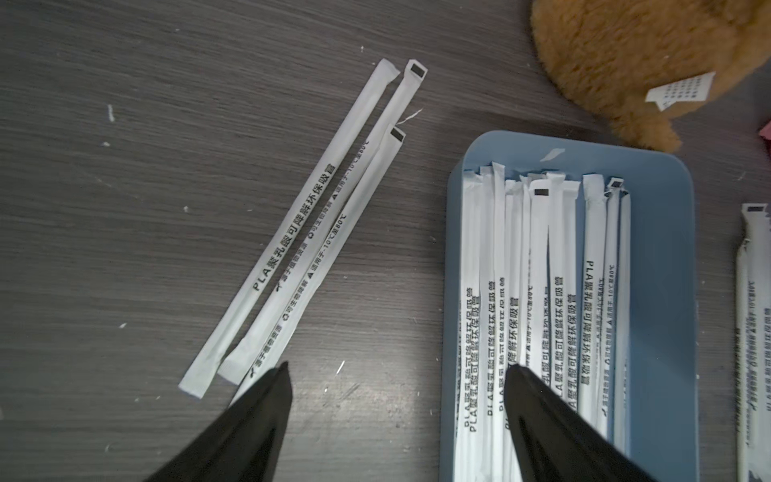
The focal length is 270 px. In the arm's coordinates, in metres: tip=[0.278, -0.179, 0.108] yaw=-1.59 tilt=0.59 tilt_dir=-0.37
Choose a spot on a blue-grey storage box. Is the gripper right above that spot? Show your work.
Blue-grey storage box: pixel (662, 399)
Spot straight below the gripper: (360, 322)
Gap right in the picture ≈ 0.226 m
Gap up in the picture ≈ -0.060 m
Picture right, in the arm's axes = (cos(yaw), sin(yaw)) = (cos(-1.59), sin(-1.59)) = (-0.019, -1.000)
Picture up, in the arm's axes = (-sin(yaw), cos(yaw)) = (1.000, -0.019)
Move = gap right × picture right + gap up × picture up = 0.226 × (-0.019, -1.000) + (-0.060) × (1.000, -0.019) = (-0.064, -0.225) m
New position = tip + move = (0.278, -0.179) + (-0.064, -0.225) = (0.214, -0.404) m
Length of the move = √((-0.064)² + (-0.225)²) = 0.234 m
Lined up (within 0.02 m)? 0.234 ≥ 0.02, so no
